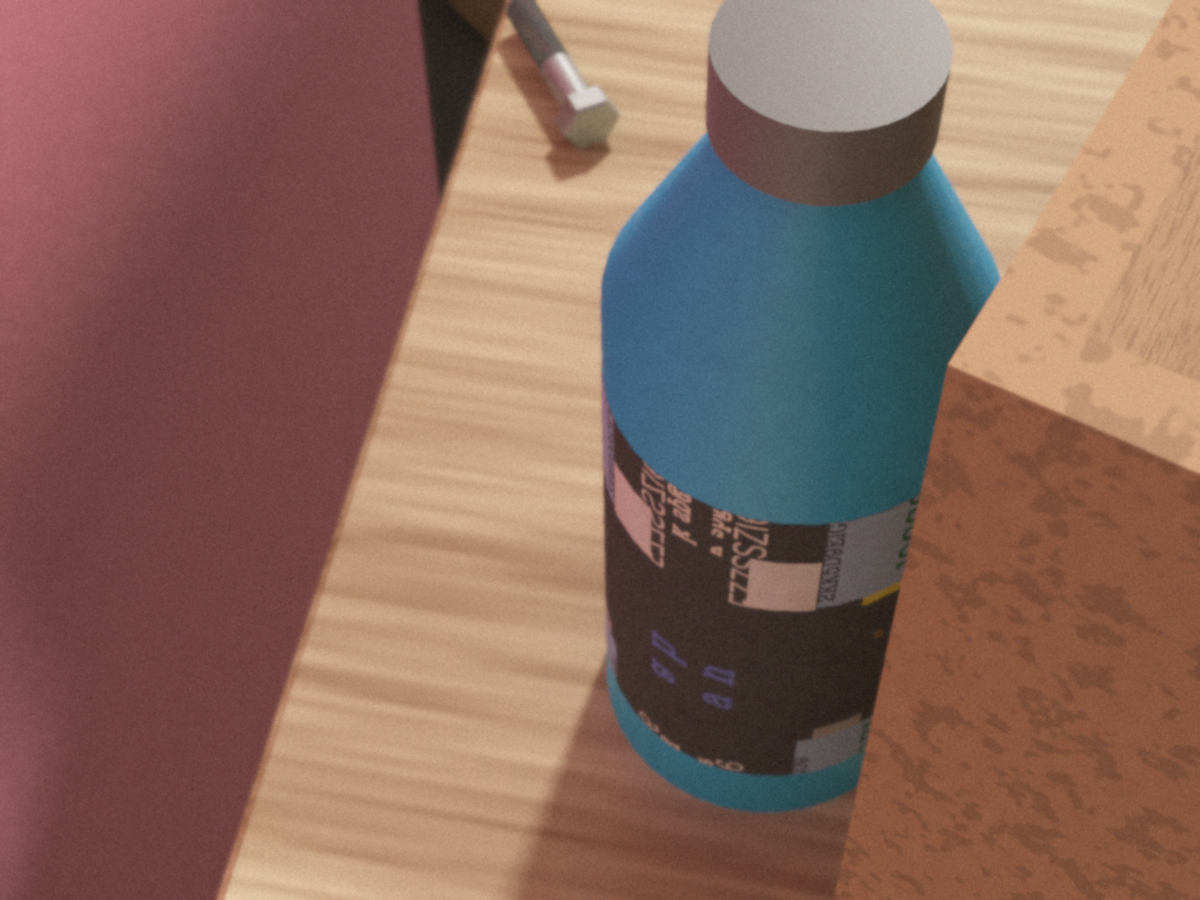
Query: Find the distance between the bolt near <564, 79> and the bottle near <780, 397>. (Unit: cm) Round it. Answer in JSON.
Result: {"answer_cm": 21}
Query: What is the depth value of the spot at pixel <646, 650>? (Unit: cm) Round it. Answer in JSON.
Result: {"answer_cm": 33}
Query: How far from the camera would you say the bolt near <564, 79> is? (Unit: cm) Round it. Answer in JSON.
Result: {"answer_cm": 45}
